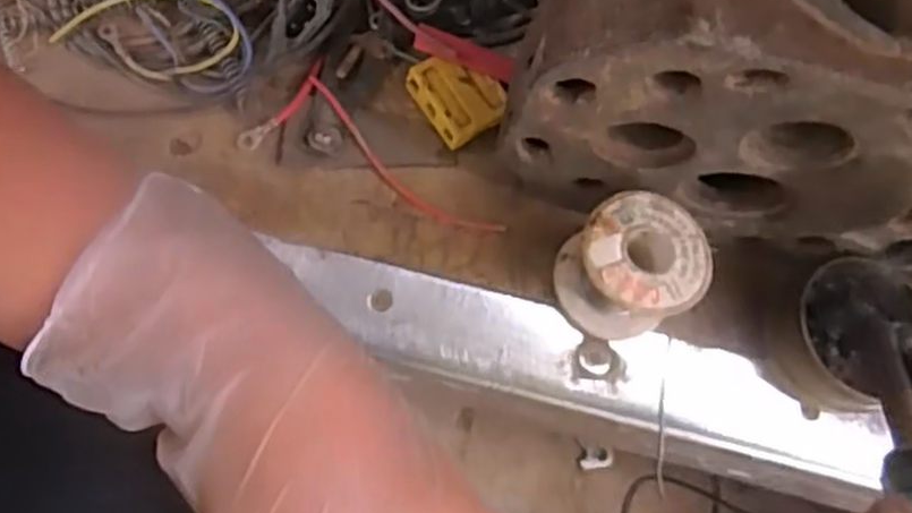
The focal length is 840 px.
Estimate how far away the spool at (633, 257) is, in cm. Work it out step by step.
Edge pixels: (553, 266), (714, 266)
Real size ≈ 7.3 cm
Size in pixels = 714 − 553 = 161 px
Distance from the camera = focal length × real size / size in pixels = 840 × 7.3 / 161 = 38.1 cm
